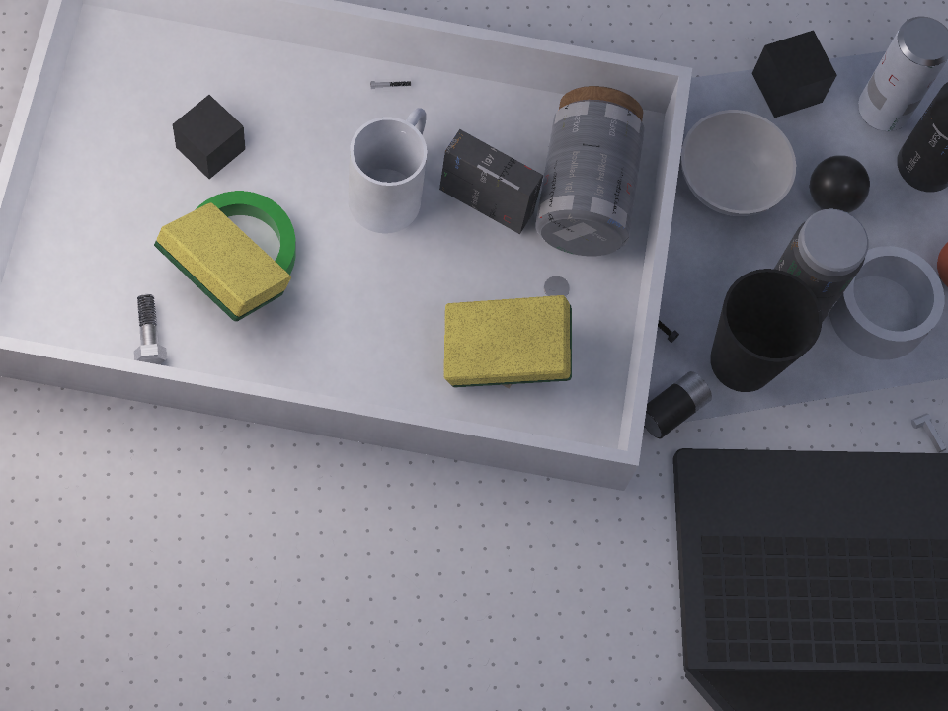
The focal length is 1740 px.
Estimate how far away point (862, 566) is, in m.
1.549
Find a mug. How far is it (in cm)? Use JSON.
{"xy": [387, 162], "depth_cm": 164.4}
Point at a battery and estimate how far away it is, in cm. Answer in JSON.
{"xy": [676, 404], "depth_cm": 156.8}
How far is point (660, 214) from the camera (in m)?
1.588
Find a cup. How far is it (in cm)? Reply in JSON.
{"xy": [763, 328], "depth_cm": 161.4}
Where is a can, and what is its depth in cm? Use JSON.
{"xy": [905, 73], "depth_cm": 162.5}
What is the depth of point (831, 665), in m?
1.515
